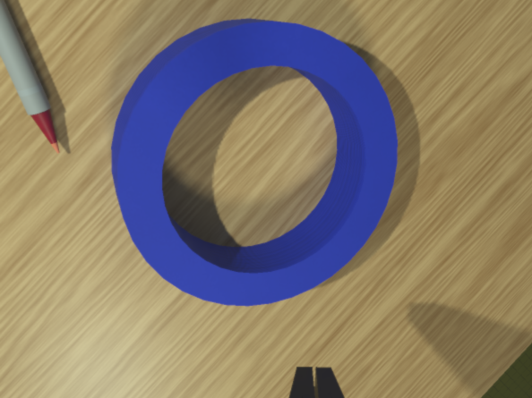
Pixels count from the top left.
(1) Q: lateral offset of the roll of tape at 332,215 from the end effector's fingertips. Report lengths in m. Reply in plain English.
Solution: My estimate is 0.01m right.
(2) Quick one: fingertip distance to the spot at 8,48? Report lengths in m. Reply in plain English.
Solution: It measures 0.13m.
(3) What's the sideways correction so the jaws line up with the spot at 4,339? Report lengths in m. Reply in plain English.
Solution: About 0.11m left, I think.
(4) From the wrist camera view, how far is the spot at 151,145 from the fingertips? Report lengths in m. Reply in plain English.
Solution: I estimate 0.09m.
